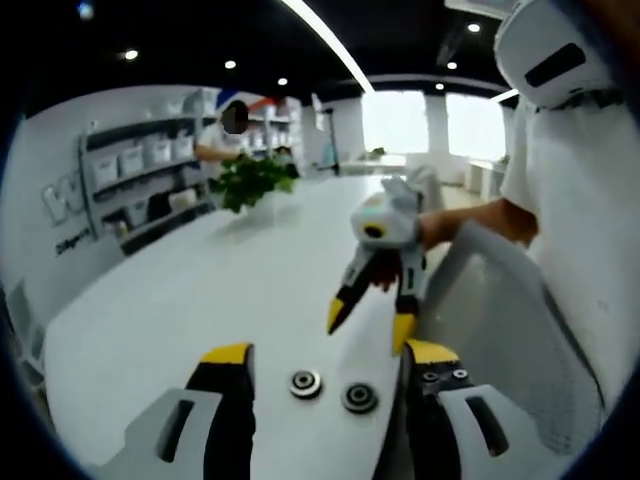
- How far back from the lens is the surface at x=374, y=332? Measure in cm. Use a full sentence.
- Relative to the camera, the surface at x=374, y=332 sits at a depth of 31.1 cm.
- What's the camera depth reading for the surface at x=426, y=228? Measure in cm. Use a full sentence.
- From the viewpoint of this photo, the surface at x=426, y=228 is 28.9 cm away.
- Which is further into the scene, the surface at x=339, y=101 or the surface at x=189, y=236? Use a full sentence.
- Between the surface at x=339, y=101 and the surface at x=189, y=236, the object deeper in the scene is the surface at x=339, y=101.
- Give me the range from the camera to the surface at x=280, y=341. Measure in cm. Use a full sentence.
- Seen from the camera, the surface at x=280, y=341 lies at a depth of 31.2 cm.
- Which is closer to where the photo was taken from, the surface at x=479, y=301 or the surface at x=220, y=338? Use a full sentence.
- Between the surface at x=479, y=301 and the surface at x=220, y=338, the one closer to the camera is the surface at x=479, y=301.
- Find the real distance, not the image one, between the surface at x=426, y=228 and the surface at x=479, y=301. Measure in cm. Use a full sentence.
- The segment joining the surface at x=426, y=228 and the surface at x=479, y=301 has a length of 13.4 cm.
